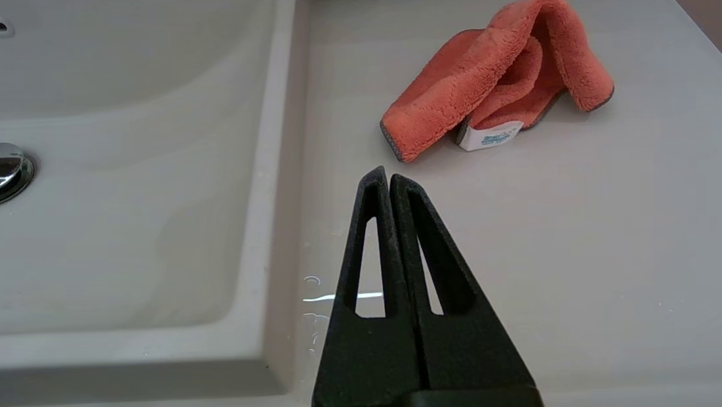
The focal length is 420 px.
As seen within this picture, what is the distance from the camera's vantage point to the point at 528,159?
1.060 ft

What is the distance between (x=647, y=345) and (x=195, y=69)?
1.441 ft

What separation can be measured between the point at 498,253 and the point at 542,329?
54 millimetres

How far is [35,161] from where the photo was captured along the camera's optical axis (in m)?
0.401

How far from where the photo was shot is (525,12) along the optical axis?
0.908 ft

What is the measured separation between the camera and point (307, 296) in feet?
0.882

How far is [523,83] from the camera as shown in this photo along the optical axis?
30.9cm

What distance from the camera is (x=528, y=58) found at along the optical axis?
30.1 centimetres

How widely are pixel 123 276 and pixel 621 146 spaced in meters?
0.390

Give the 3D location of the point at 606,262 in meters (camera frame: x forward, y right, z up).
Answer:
(0.271, 0.159, -0.038)

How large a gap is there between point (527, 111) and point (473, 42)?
0.234ft

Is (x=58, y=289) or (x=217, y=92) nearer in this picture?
(x=58, y=289)

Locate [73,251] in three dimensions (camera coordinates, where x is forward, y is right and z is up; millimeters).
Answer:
(324, -223, -37)

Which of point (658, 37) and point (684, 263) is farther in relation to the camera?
point (658, 37)

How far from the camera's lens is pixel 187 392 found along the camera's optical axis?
0.714 feet

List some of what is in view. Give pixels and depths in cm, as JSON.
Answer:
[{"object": "towel", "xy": [498, 75], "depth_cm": 28.4}]

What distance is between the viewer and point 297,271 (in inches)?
10.97
